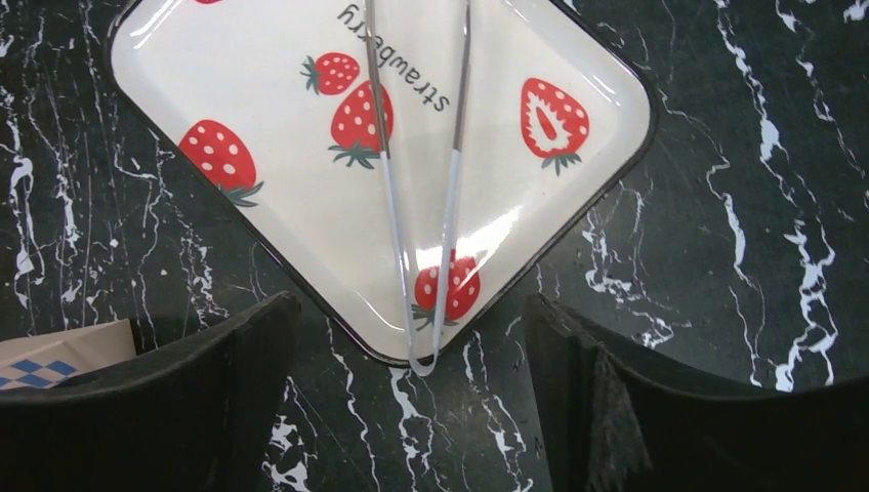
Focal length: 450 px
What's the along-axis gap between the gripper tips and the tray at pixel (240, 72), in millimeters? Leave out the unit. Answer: 239
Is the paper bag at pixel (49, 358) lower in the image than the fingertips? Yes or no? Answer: Yes
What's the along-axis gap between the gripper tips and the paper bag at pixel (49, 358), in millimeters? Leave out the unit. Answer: 41
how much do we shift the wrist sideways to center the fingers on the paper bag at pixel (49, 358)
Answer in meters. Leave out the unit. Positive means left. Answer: +0.223
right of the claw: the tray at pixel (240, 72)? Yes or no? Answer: No
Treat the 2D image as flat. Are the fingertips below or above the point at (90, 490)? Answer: Above
